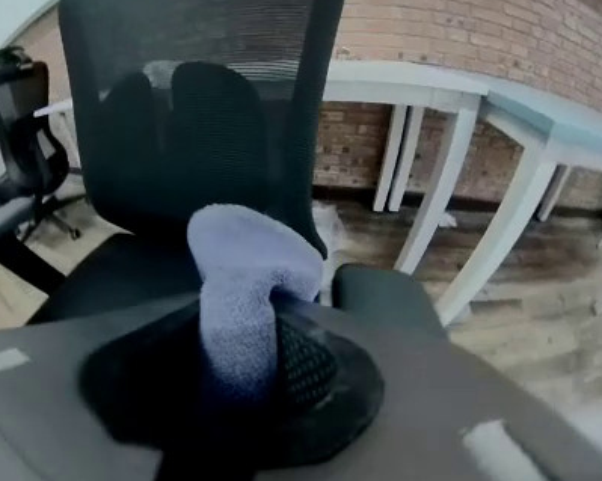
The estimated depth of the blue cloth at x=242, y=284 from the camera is 4 inches.
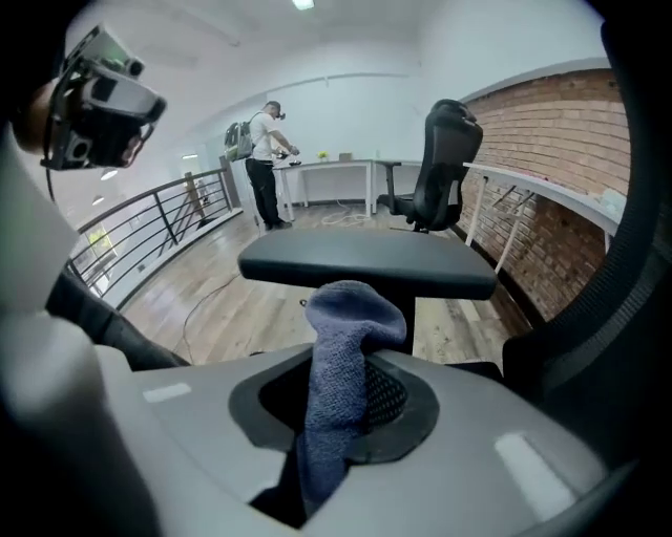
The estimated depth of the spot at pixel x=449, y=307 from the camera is 32 inches.
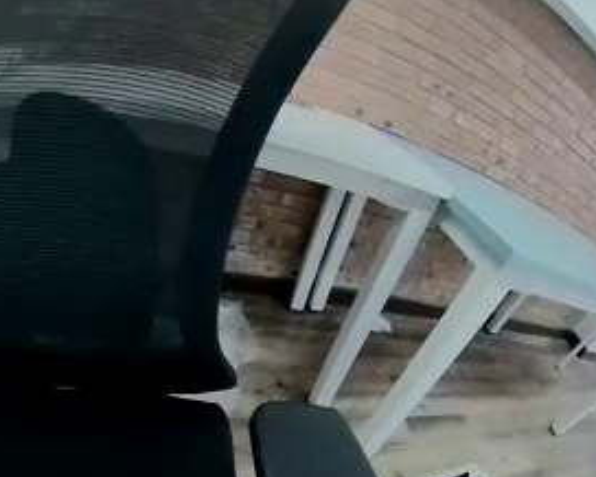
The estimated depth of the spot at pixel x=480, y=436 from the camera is 38 inches.
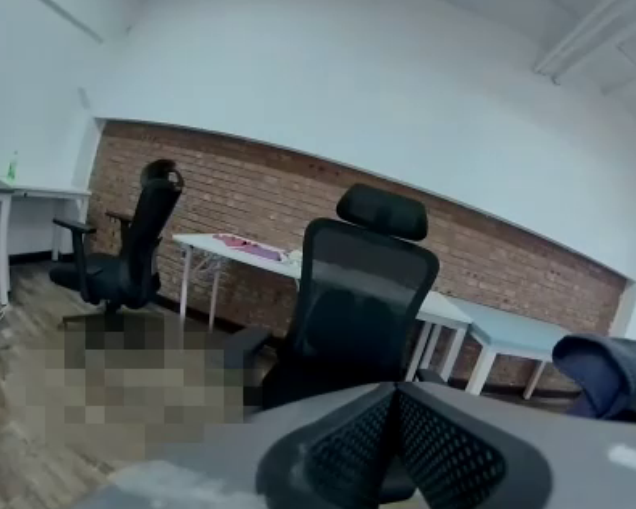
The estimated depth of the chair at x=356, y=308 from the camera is 33 inches.
